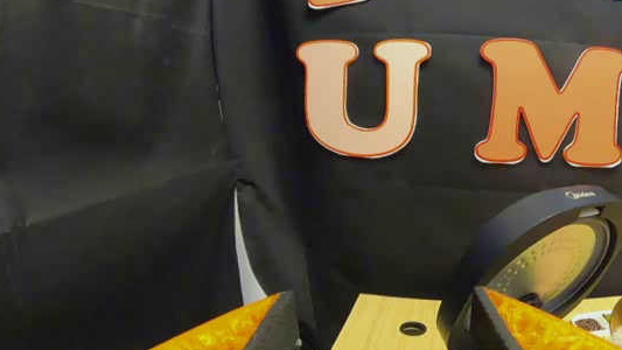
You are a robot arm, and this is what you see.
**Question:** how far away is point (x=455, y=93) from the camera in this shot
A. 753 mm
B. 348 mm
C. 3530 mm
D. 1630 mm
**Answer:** A

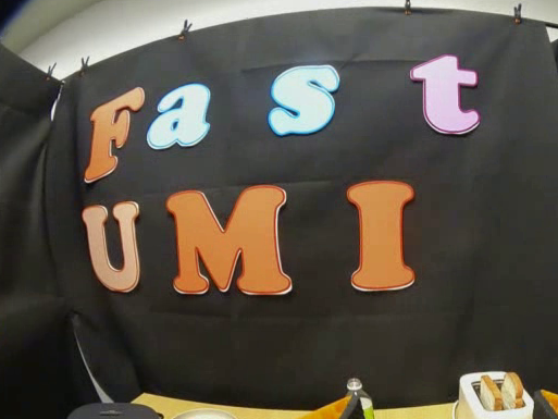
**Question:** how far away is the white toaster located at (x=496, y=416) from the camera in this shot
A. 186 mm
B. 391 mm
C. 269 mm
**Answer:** B

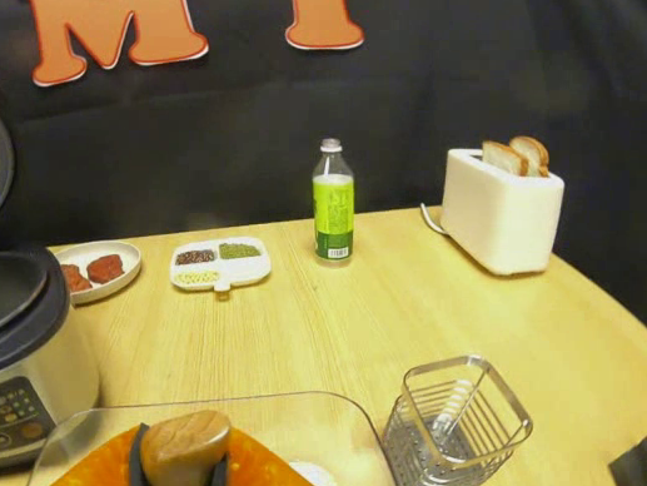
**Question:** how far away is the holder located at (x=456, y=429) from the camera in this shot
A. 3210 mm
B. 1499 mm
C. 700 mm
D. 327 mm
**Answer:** D

